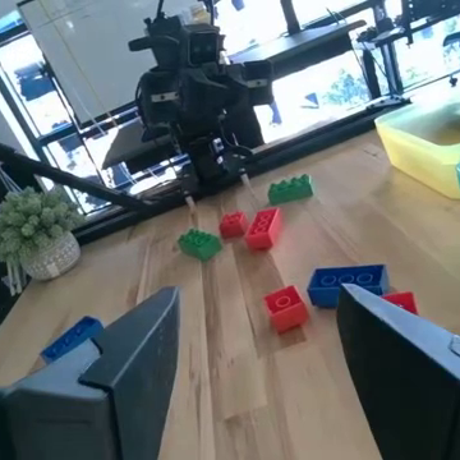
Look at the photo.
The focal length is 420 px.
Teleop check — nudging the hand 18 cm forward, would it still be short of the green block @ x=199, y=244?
yes

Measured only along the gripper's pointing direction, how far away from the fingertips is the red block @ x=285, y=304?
approx. 23.1 cm

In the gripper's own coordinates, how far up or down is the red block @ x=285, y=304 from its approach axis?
13.7 cm down

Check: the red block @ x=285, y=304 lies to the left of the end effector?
no

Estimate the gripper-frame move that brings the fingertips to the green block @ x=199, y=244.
4.3 cm left, then 15.2 cm down, then 40.9 cm forward

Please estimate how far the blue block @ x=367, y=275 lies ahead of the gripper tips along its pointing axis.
approx. 22.8 cm

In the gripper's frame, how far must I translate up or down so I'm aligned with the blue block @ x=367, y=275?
10.6 cm down

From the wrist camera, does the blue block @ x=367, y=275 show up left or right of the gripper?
right

